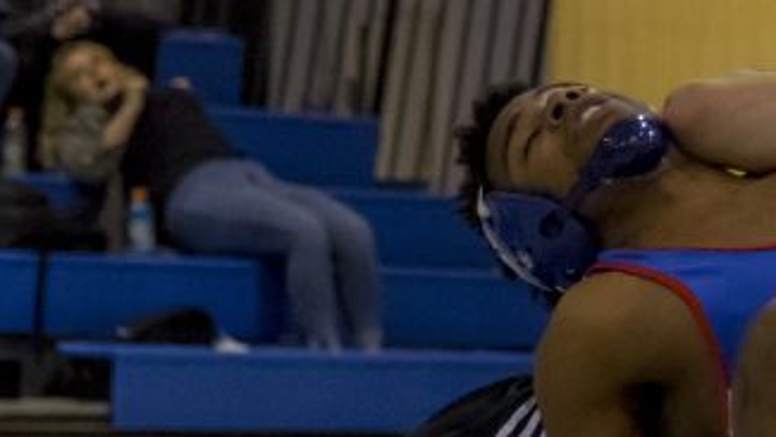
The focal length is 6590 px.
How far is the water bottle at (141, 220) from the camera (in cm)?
2051.6
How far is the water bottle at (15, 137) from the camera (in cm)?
2096.9
